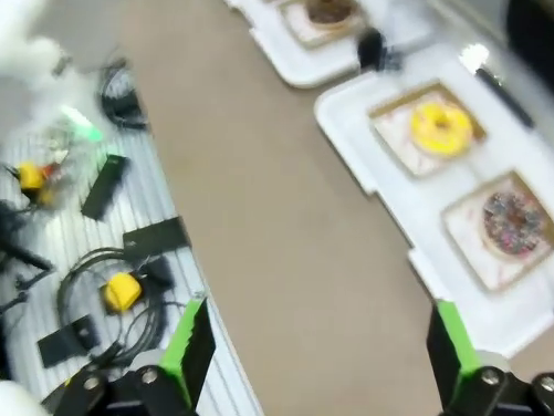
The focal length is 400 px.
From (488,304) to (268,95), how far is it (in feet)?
1.56

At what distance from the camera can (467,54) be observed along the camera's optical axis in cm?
40.1

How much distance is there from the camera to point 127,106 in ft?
2.89

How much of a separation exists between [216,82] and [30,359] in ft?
2.18

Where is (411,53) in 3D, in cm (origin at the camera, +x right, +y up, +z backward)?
(23.5, 27.2, -64.3)

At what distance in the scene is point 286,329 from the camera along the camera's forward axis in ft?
1.65

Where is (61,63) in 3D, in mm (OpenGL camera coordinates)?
(-475, 312, -753)

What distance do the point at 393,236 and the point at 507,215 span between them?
16.0 centimetres

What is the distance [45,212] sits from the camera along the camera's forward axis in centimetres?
83.0

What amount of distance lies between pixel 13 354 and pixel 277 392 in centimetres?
60.4

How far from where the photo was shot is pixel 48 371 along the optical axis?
65.5cm

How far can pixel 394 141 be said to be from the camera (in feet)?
1.90

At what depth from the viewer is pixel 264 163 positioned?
0.61 meters

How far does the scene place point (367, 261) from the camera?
0.52 m

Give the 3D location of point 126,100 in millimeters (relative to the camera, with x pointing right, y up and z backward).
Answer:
(-358, 253, -884)

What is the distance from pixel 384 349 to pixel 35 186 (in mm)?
778

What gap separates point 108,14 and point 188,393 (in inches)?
111.55

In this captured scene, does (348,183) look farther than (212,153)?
No

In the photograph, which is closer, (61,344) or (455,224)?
(455,224)

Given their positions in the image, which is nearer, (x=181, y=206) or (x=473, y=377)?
(x=473, y=377)

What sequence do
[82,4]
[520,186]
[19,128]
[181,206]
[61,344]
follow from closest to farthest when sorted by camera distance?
[520,186], [181,206], [61,344], [19,128], [82,4]

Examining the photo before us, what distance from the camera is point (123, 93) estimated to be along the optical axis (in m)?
0.90

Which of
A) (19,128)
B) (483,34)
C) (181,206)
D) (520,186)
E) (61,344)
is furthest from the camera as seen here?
(19,128)
